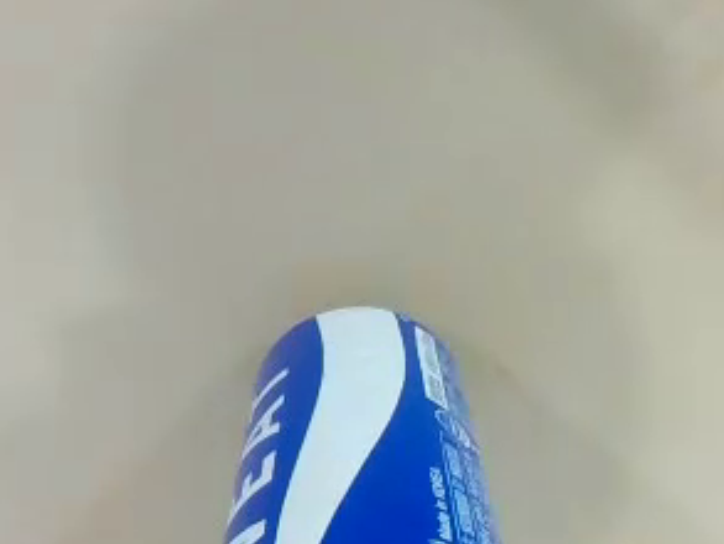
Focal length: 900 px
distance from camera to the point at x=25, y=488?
Around 0.235 metres
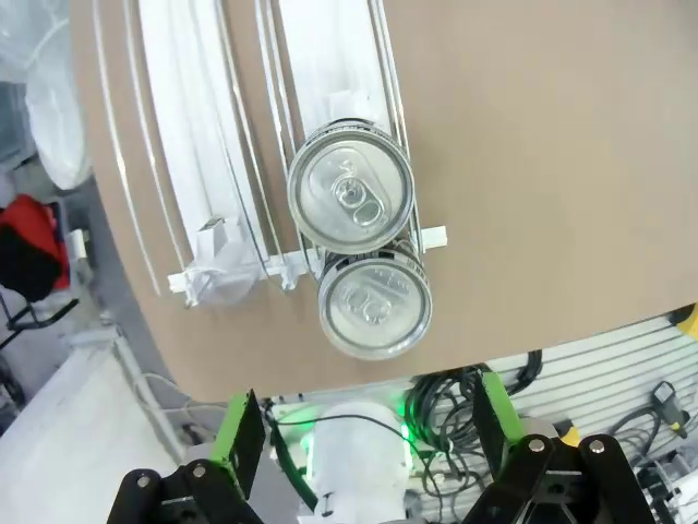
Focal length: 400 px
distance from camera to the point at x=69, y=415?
Around 1.111 metres
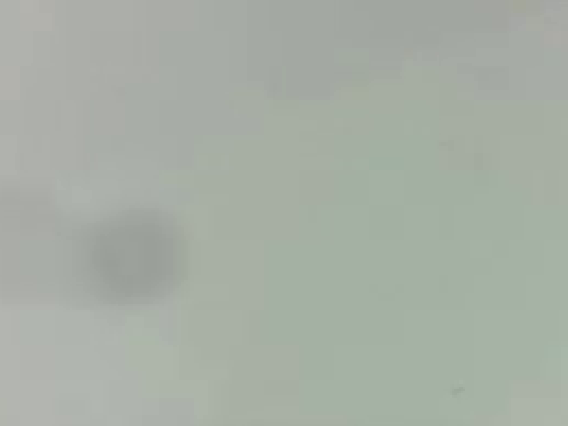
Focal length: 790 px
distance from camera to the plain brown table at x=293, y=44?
Around 0.271 metres
